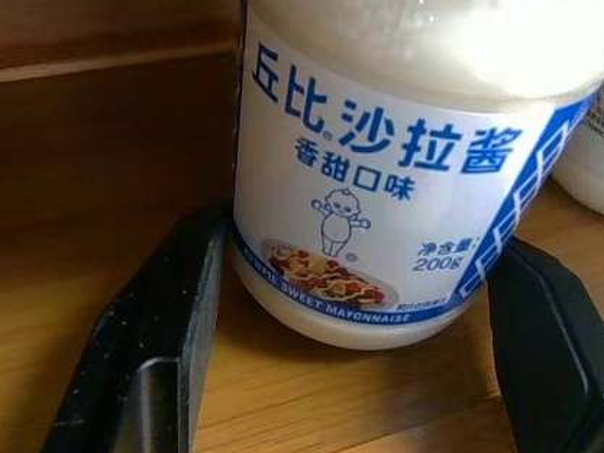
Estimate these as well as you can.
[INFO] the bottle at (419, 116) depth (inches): 3
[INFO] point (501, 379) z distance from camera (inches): 4
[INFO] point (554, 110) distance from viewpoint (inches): 3
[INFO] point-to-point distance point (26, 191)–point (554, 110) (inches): 5
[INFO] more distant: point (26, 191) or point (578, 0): point (26, 191)
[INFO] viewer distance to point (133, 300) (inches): 3
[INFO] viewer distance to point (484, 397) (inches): 4
